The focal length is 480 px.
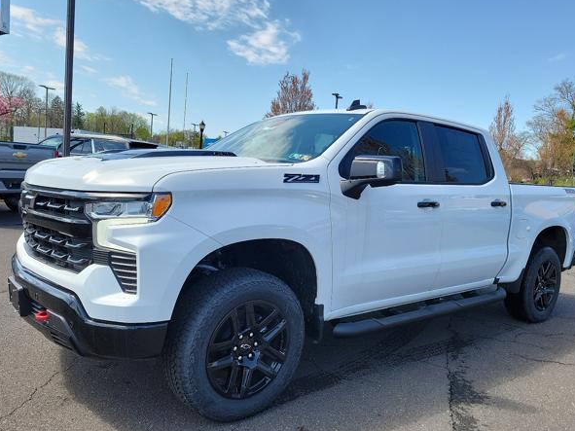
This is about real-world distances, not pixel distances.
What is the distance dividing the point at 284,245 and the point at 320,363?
4.13 ft

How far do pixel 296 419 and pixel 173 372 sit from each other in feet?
2.74

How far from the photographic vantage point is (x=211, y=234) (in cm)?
257

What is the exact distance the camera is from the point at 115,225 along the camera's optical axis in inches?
95.8

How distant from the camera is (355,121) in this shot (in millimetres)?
3541

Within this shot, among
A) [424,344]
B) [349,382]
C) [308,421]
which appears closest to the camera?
[308,421]

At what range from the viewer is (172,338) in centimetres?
261

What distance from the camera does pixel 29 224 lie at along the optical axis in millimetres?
3112

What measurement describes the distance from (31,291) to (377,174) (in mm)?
2132

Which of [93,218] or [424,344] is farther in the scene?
[424,344]

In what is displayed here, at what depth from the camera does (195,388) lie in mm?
2595

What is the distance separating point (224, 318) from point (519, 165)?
156 ft

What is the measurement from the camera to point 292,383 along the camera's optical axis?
3.39m

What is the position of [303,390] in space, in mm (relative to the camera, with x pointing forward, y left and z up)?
(3290, -107, -1199)

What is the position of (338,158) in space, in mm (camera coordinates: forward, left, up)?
(3191, -334, 379)

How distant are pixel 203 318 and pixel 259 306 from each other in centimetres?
41

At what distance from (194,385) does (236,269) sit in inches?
27.3

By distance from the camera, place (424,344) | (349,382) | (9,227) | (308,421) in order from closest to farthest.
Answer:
(308,421) → (349,382) → (424,344) → (9,227)

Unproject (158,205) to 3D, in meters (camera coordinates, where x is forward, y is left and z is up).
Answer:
(2.42, 0.65, 0.05)

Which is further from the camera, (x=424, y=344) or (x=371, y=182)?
(x=424, y=344)

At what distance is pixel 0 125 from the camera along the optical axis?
7128 cm

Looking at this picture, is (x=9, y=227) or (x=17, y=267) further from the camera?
(x=9, y=227)

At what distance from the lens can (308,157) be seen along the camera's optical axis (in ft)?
10.7
